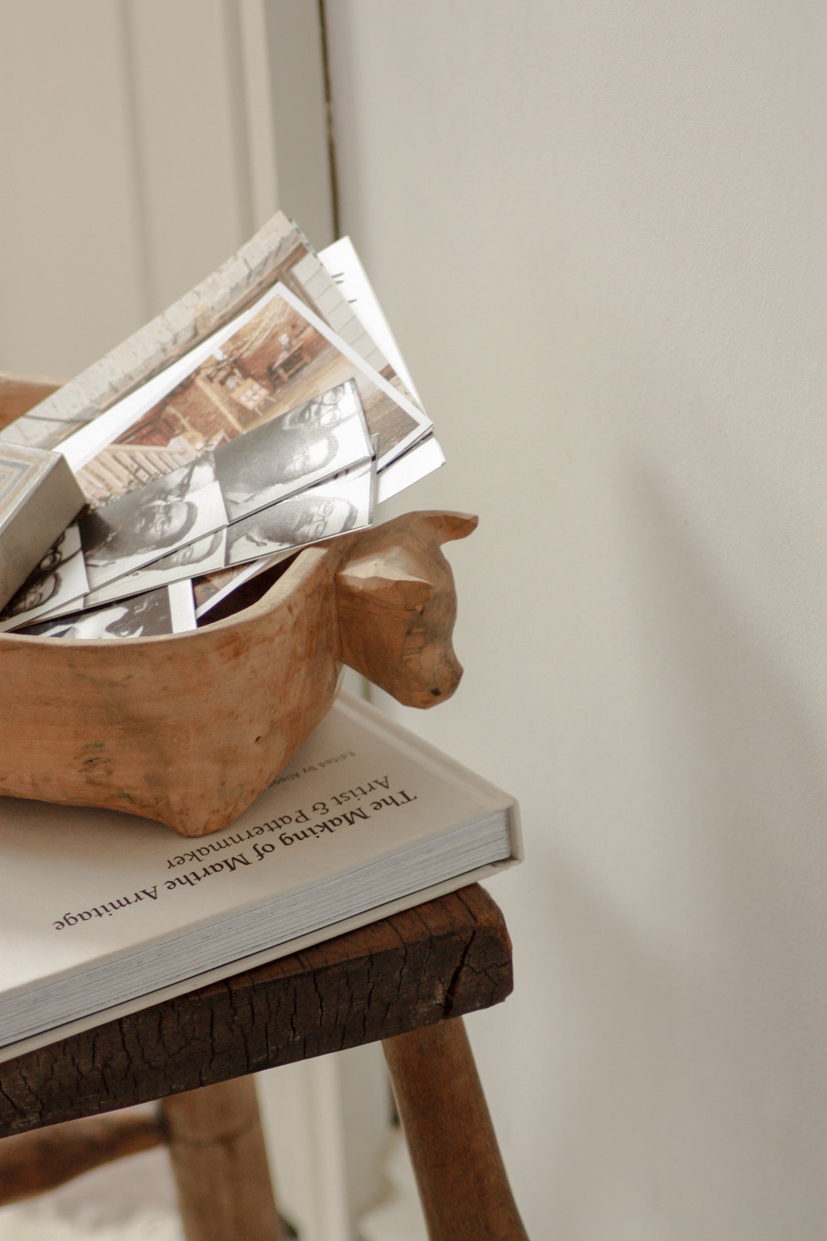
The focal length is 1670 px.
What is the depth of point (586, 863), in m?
0.906
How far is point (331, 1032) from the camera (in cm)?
64.8
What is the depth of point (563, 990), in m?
0.955
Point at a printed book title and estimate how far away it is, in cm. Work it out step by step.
Pixel: (258, 843)
Edge pixels: (52, 925), (414, 793)
Size in pixels = √((414 − 52)² + (925 − 793)²) = 385 px
Physical size ≈ 15.5 cm
Distance = focal length × physical size / size in pixels = 1670 × 15.5 / 385 = 67.2 cm
